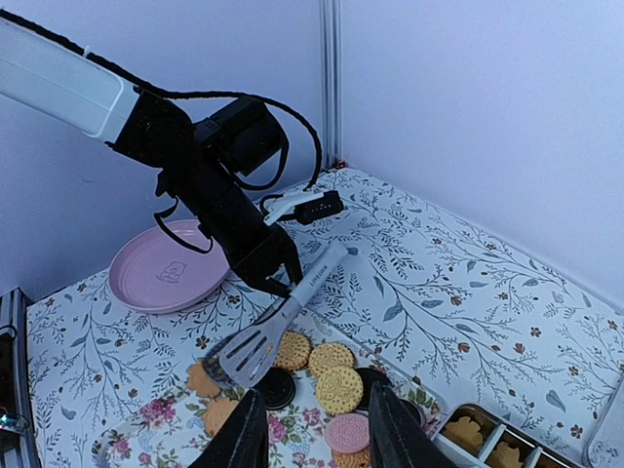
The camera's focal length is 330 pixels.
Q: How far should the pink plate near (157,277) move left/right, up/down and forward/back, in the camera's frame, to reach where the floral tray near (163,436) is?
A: right by 81 millimeters / down by 135 millimeters / back by 188 millimeters
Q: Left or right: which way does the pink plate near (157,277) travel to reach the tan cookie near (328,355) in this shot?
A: right
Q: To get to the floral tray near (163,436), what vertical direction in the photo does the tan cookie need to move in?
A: down
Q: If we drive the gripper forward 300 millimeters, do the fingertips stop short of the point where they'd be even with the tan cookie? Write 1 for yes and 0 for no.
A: 0
